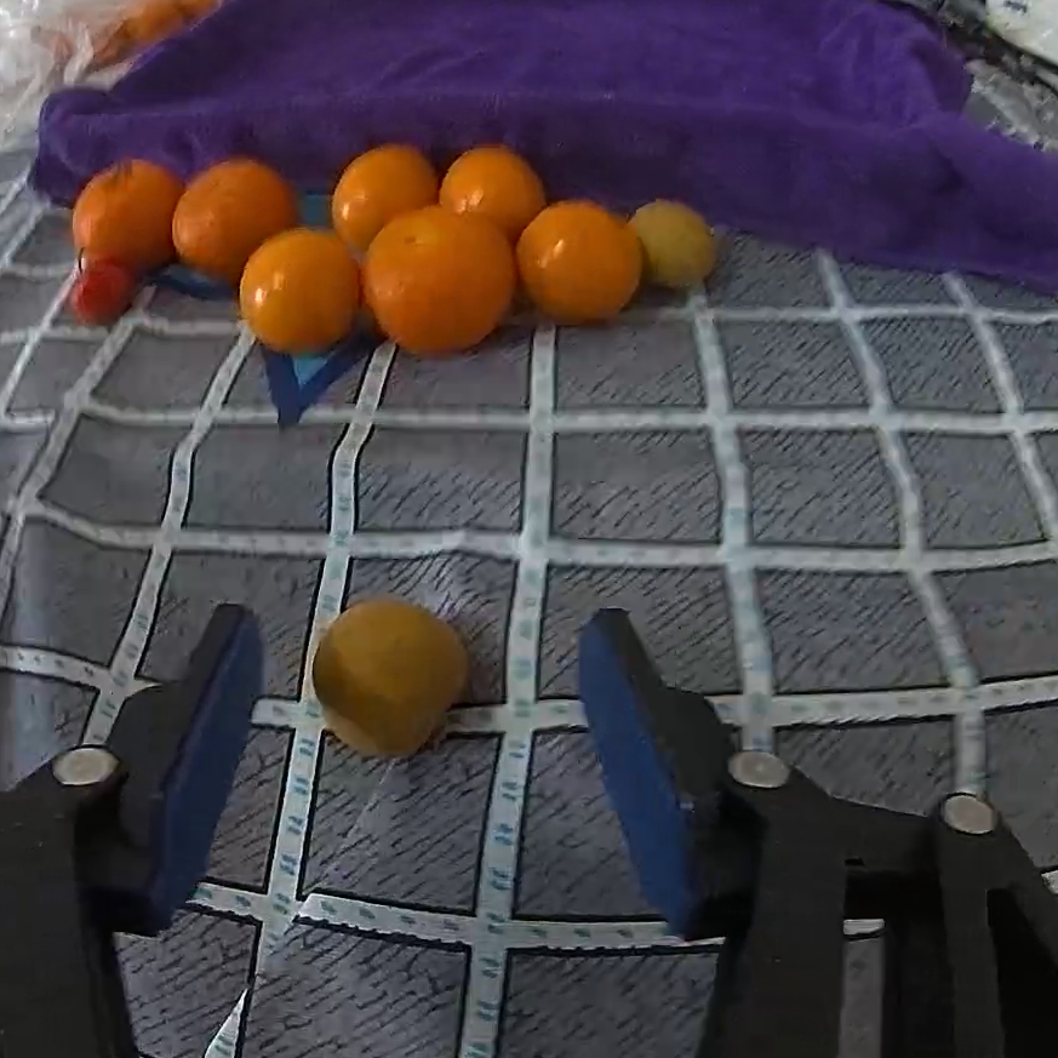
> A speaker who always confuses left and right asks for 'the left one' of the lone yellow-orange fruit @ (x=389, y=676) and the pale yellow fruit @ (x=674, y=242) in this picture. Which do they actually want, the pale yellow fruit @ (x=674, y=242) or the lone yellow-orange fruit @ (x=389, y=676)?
the pale yellow fruit
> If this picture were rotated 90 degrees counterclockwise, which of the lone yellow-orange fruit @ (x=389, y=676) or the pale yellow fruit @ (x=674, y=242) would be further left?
the pale yellow fruit
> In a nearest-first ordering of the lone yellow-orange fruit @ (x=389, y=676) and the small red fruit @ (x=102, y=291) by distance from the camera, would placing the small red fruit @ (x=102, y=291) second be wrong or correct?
correct
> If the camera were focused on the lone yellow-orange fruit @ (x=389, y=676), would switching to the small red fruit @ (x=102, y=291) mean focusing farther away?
yes
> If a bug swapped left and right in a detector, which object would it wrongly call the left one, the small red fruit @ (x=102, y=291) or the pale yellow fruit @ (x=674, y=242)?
the pale yellow fruit
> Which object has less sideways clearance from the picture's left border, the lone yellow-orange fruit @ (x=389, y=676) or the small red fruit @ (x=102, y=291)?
the small red fruit
